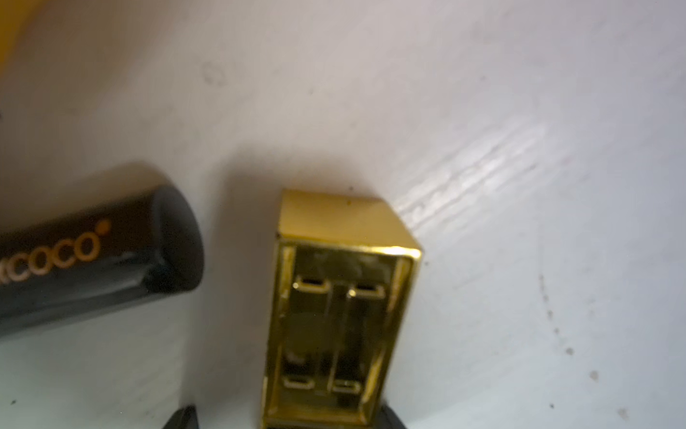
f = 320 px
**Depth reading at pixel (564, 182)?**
7.3 cm

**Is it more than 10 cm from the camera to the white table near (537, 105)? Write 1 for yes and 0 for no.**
0

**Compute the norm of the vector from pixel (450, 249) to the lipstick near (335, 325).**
3.1 cm

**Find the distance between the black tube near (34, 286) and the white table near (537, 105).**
9.5 cm

